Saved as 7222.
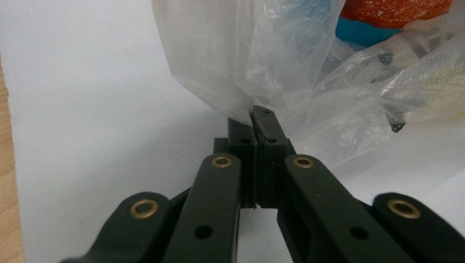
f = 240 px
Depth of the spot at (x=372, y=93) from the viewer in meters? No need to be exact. 0.13
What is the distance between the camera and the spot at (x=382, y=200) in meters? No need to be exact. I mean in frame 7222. 0.06
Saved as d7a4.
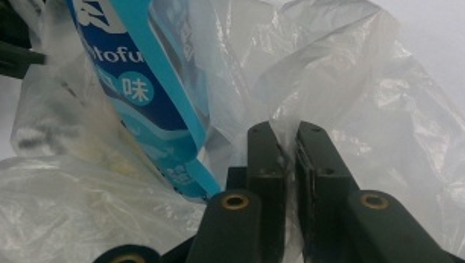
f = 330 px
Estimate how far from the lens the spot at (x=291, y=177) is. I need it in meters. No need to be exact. 0.09
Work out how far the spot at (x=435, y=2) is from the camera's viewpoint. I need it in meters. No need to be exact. 0.29
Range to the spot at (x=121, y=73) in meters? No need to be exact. 0.13
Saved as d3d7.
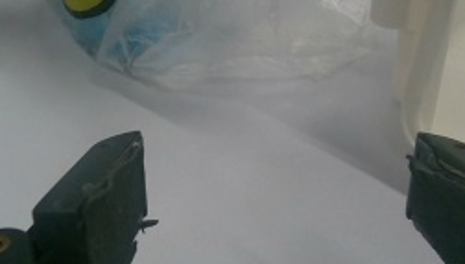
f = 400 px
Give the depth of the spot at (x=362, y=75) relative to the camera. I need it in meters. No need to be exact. 0.24
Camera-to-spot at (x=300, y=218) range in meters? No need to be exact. 0.17
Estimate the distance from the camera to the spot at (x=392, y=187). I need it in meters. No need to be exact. 0.18
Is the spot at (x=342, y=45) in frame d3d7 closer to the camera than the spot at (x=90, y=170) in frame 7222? No
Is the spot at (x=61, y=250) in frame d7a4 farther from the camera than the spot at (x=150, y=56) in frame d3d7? No
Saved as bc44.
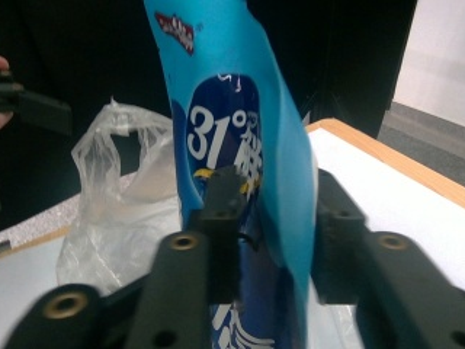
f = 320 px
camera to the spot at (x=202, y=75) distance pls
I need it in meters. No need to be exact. 0.11
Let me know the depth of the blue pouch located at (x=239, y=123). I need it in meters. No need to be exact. 0.11
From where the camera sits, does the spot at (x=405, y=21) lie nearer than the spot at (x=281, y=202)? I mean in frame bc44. No
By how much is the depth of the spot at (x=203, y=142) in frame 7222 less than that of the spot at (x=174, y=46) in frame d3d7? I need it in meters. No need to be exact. 0.14
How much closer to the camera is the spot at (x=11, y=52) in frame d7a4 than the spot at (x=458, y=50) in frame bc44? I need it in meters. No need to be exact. 1.15
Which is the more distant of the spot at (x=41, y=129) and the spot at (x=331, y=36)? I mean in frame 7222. spot at (x=331, y=36)
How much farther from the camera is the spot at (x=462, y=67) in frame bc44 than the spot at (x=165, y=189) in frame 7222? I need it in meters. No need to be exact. 1.30
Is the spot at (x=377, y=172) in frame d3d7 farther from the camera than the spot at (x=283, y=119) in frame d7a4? Yes
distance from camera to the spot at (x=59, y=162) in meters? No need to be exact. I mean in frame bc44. 1.09
